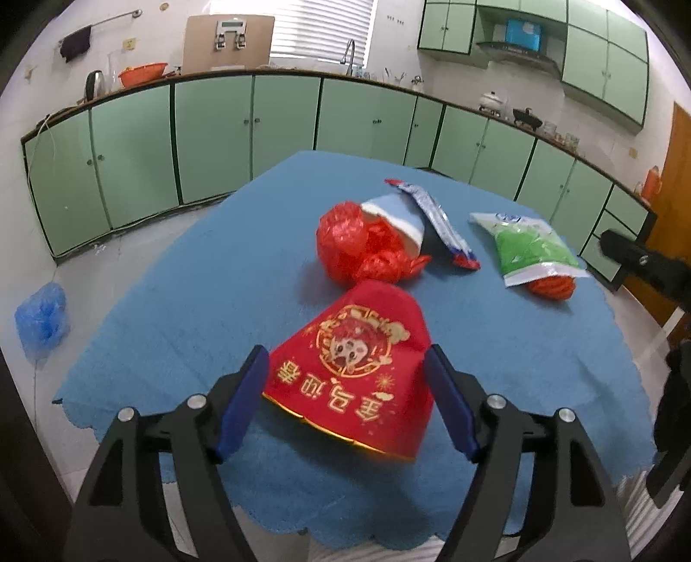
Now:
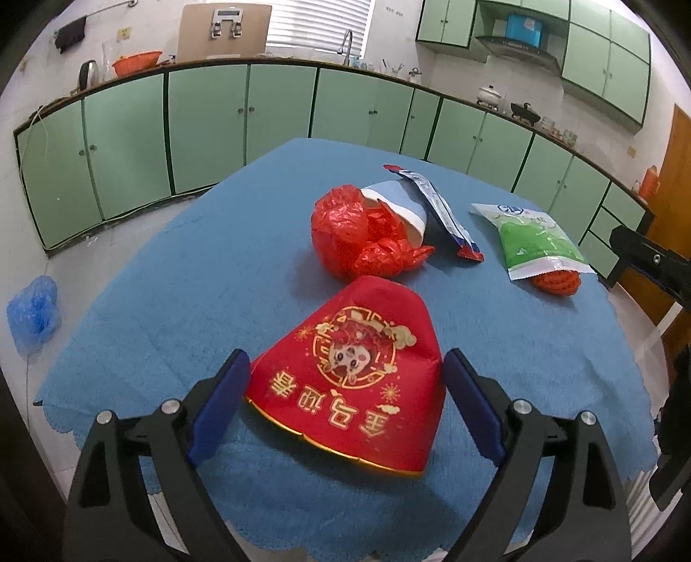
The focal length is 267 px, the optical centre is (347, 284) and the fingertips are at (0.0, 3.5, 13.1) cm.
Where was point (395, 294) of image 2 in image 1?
[391, 296]
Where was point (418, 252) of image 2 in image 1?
[415, 261]
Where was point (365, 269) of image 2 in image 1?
[365, 278]
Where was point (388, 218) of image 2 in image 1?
[387, 232]
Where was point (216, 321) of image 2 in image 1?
[230, 326]
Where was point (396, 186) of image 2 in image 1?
[395, 200]
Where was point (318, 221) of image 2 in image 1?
[323, 236]
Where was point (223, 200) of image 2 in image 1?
[233, 214]
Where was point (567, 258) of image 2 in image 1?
[561, 264]
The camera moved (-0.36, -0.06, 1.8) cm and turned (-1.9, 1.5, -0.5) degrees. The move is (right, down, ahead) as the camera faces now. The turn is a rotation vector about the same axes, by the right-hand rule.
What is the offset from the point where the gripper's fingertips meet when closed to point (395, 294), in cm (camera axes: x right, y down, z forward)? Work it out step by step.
Match in image 1: (391, 296)
Lens distortion: too large to triangulate
Depth ≈ 12.4 cm
Right of the camera = (x − centre x) × depth ÷ focal length = (395 − 347) × 12.4 ÷ 267 = 2.2 cm
Down from the camera = (y − centre y) × depth ÷ focal length = (294 − 284) × 12.4 ÷ 267 = 0.5 cm
From the fingertips = (right, down, depth) − fingertips = (2.2, 0.5, 12.4) − (0.0, 3.5, 13.1) = (2.2, -3.0, -0.7) cm
Would the fingertips close on that exact spot? no
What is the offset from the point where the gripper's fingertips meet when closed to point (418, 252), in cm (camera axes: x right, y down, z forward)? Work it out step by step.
Match in image 1: (415, 261)
Lens distortion: small
Without the rotation = (415, 261) rotated by (1.9, -1.5, 0.5) degrees = (408, 253)
Disparity in x = 408 − 418 = -10 px
Pixels from centre = 408 − 347 = 61 px
Depth = (focal length × move right − pixels from centre × move ahead) ÷ disparity = (267 × (-0.36) − 61 × 1.8) ÷ (-10) = (-96.12 − 109.8) ÷ (-10) = -205.92 ÷ (-10) = 20.6 cm
Right of the camera ≈ 5.7 cm
Down from the camera ≈ -2.6 cm
From the fingertips = (right, down, depth) − fingertips = (5.7, -2.6, 20.6) − (0.0, 3.5, 13.1) = (5.7, -6.1, 7.5) cm
Would the fingertips close on that exact spot? no
